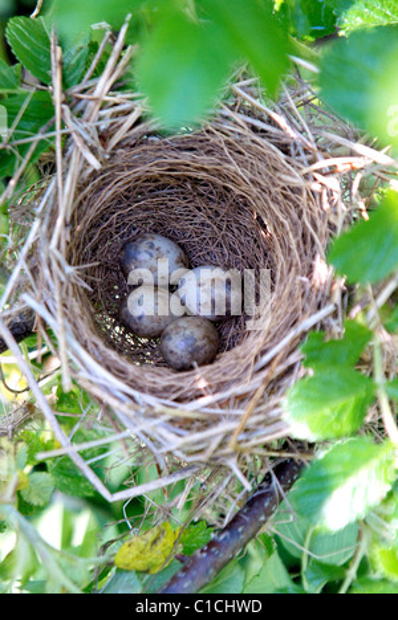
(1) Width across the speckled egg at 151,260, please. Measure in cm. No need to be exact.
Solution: 2 cm.
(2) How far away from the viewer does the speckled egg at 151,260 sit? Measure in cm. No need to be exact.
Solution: 32 cm.
